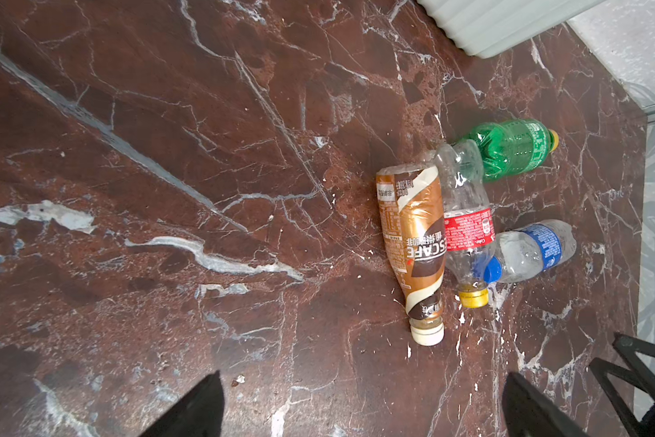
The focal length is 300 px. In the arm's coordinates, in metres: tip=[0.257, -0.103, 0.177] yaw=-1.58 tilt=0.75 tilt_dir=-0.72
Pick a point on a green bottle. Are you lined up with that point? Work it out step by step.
Green bottle: pixel (516, 143)
Spot straight below the gripper: (249, 306)
Offset right in the picture ≈ 0.262 m
Offset up in the picture ≈ 0.147 m
Picture right, in the arm's axes = (cos(yaw), sin(yaw)) = (cos(-1.58), sin(-1.58)) = (-0.009, -1.000)
Picture up, in the arm's axes = (-sin(yaw), cos(yaw)) = (1.000, -0.009)
Move = offset right * picture right + offset up * picture up = 0.262 * (-0.009, -1.000) + 0.147 * (1.000, -0.009) = (0.145, -0.263) m
Goal = tip + move = (0.257, -0.103) + (0.145, -0.263) = (0.402, -0.366) m
Length of the move = sqrt(0.145^2 + (-0.263)^2) = 0.300 m
Lined up (within 0.02 m)? 0.300 >= 0.02, so no
